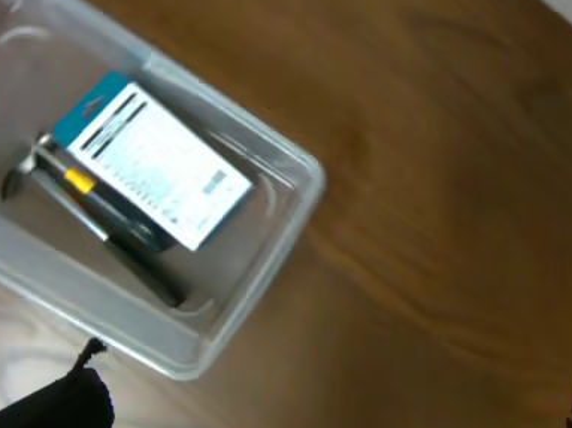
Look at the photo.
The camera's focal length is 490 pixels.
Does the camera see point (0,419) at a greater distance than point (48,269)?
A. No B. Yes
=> A
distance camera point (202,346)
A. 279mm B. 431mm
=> B
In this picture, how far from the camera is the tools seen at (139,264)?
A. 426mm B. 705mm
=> A
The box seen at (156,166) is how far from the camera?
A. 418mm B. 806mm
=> A
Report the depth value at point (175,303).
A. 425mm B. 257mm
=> A
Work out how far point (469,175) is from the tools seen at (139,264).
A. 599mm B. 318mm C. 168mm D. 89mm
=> B
